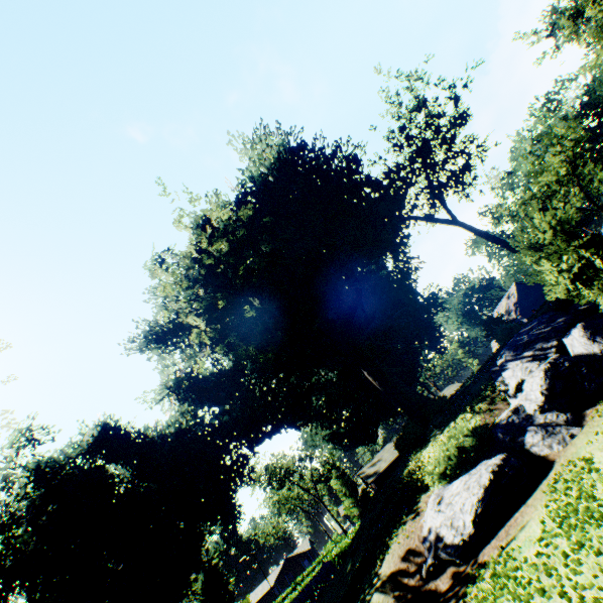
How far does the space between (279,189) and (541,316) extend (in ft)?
62.0

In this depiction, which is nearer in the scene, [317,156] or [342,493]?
[317,156]

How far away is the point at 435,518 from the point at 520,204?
53.5 meters

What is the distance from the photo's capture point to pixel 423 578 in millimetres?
9124

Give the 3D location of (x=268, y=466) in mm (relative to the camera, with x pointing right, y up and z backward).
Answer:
(-5482, -27125, -52709)

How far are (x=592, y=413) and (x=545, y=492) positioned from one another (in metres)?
3.61

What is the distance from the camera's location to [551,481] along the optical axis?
8376 mm

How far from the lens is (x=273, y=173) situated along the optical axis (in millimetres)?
24014

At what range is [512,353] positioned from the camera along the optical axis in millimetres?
13611

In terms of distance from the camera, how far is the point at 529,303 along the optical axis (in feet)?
194

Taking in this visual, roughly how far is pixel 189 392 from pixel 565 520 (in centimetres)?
2667

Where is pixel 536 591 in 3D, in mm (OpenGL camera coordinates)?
(3820, -4707, -5194)

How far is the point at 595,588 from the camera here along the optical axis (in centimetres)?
441

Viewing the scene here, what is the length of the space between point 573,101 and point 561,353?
90140 millimetres

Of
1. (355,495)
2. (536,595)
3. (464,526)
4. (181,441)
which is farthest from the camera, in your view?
(355,495)

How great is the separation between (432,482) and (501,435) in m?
2.95

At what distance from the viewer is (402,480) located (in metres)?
16.1

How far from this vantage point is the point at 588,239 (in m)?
9.18

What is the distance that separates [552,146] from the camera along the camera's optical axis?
4667cm

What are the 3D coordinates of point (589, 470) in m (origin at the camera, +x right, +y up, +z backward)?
(6.36, -3.73, -7.13)

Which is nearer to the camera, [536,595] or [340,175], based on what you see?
[536,595]

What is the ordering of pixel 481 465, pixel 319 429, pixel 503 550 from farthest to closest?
pixel 319 429, pixel 481 465, pixel 503 550

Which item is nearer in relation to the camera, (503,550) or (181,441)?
(503,550)
